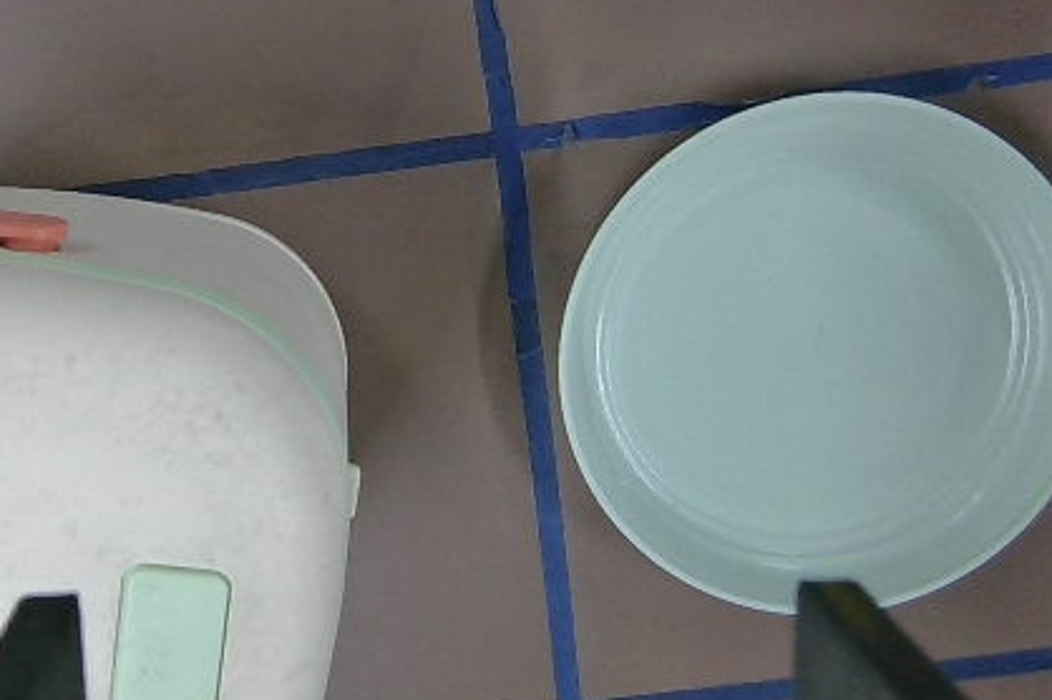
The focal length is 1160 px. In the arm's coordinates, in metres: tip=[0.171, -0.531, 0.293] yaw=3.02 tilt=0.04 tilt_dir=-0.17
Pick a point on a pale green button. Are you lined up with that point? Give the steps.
Pale green button: at (174, 605)
Spot straight below the gripper: (410, 268)
Error right in the picture ≈ -0.059 m
Error up in the picture ≈ -0.053 m
Picture right, in the arm's axes = (cos(yaw), sin(yaw)) = (cos(3.02), sin(3.02)) = (-0.993, 0.121)
Picture up, in the arm's axes = (-sin(yaw), cos(yaw)) = (-0.121, -0.993)
Move = error right · picture right + error up · picture up = -0.059 · (-0.993, 0.121) + (-0.053) · (-0.121, -0.993) = (0.065, 0.045) m
Goal = tip + move = (0.171, -0.531) + (0.065, 0.045) = (0.236, -0.486) m
Distance to move = √(0.065² + 0.045²) = 0.079 m
Lined up (within 0.02 m)? 0.079 ≥ 0.02, so no
